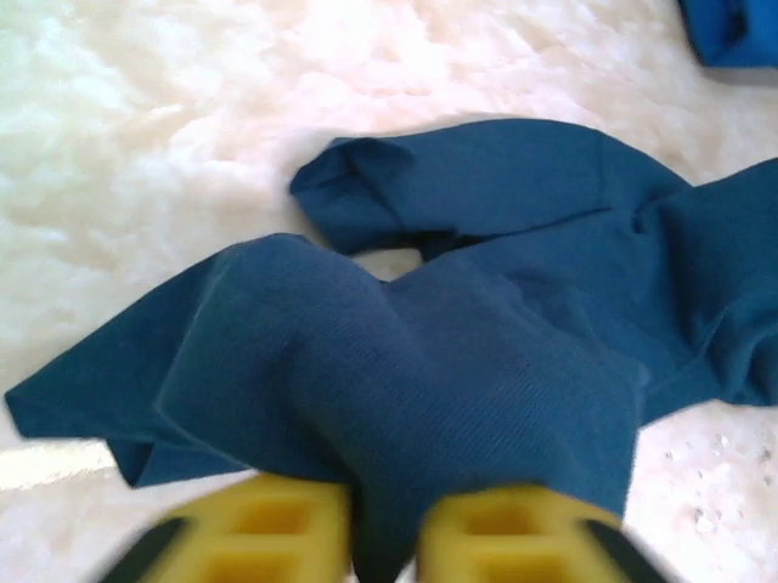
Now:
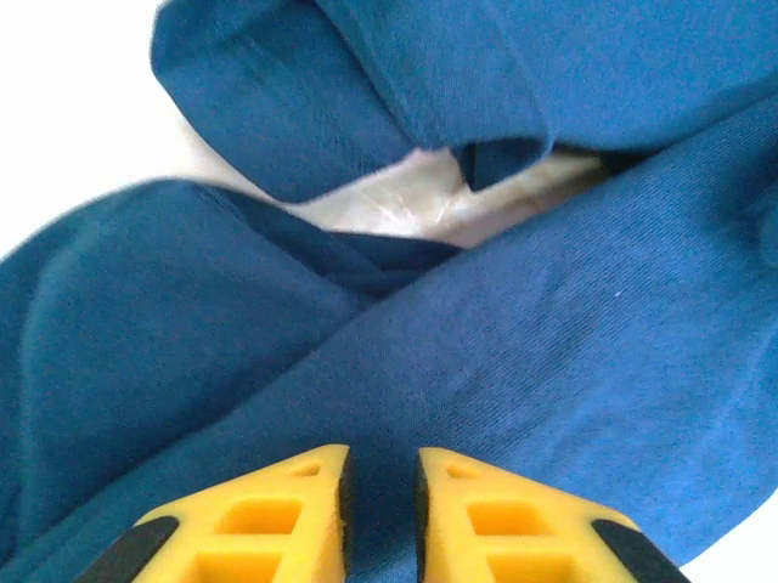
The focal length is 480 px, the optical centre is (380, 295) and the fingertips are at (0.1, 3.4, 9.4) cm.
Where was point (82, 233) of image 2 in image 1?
[233, 257]
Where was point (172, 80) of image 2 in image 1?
[300, 195]
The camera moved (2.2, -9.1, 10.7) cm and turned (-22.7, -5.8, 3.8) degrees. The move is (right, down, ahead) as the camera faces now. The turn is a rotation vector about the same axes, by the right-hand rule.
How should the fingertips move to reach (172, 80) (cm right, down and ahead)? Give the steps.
Match in image 1: (300, 195)
Lens distortion: small
With the camera's turn undone = (300, 195) rotated by (22.7, 5.8, -3.8) degrees = (325, -26)
Shift in x = 325 - 172 = 153 px
Pixels from centre = 325 - 380 = -55 px
Depth = (focal length × move right - pixels from centre × move ahead) / shift = (480 × 2.2 - (-55) × 10.7) / 153 = (1056 - (-588.5)) / 153 = 1644.5 / 153 = 10.7 cm
Right of the camera = (x - centre x) × depth / focal length = (172 - 380) × 10.7 / 480 = -4.6 cm
Down from the camera = (y - centre y) × depth / focal length = (80 - 295) × 10.7 / 480 = -4.8 cm
Offset = (right, down, depth) - fingertips = (-4.6, -4.8, 10.7) - (0.1, 3.4, 9.4) = (-4.7, -8.2, 1.3) cm
Between the fingers? no
